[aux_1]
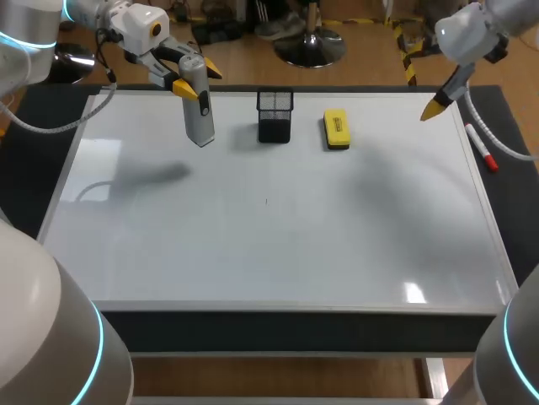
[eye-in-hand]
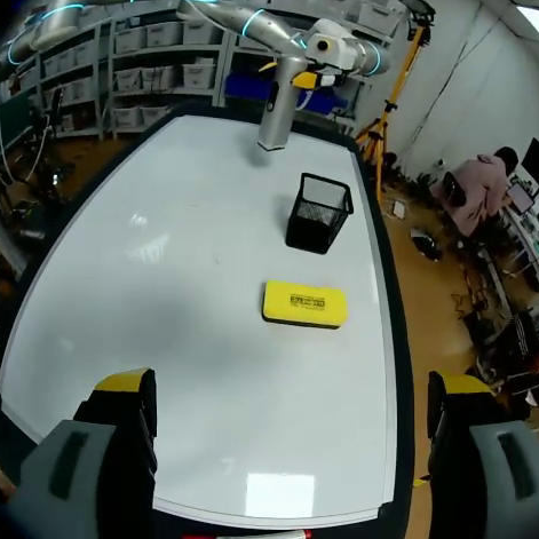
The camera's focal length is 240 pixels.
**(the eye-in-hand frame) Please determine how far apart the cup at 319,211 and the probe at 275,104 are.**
8.2 in

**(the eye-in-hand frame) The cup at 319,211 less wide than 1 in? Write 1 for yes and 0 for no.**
0

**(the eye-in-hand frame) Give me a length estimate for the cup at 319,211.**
4.7 in

